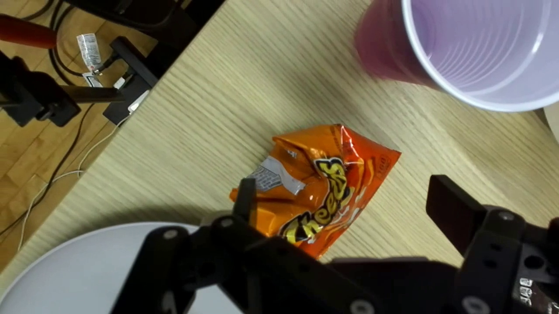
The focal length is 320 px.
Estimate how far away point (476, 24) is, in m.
0.19
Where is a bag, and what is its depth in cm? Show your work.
Position in the image: (314, 182)
Edges: (270, 151), (360, 213)
Apparent size = sqrt((360 - 270)**2 + (213 - 151)**2) = 109 px
True size ~ 7.6 cm
Depth = focal length * true size / apparent size = 320 * 7.6 / 109 = 22.3 cm
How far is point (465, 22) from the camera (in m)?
0.20
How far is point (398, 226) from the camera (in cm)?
26.1
